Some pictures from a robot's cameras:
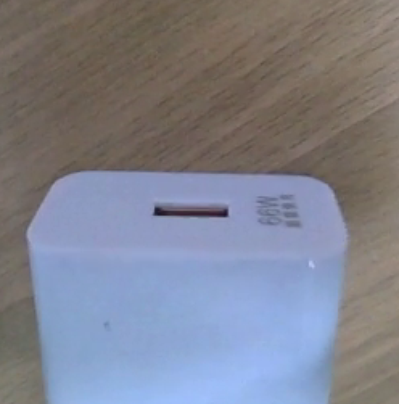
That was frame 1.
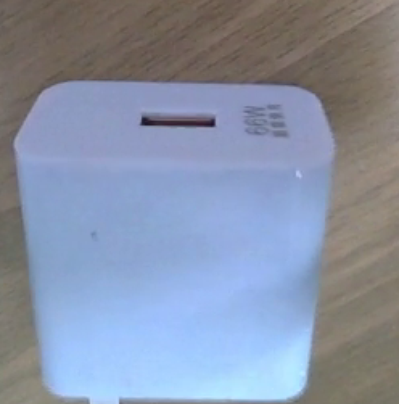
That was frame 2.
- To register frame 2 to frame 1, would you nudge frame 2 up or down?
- down
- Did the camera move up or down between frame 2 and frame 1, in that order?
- up
